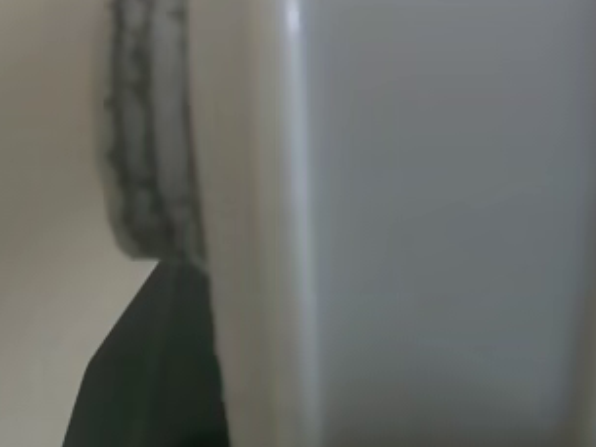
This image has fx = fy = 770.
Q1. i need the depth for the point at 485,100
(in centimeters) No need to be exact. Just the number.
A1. 5

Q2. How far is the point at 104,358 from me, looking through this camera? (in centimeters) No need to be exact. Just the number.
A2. 7

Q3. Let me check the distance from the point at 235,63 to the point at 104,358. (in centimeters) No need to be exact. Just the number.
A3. 3

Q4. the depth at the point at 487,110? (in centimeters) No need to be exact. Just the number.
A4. 5

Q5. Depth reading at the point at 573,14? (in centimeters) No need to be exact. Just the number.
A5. 5

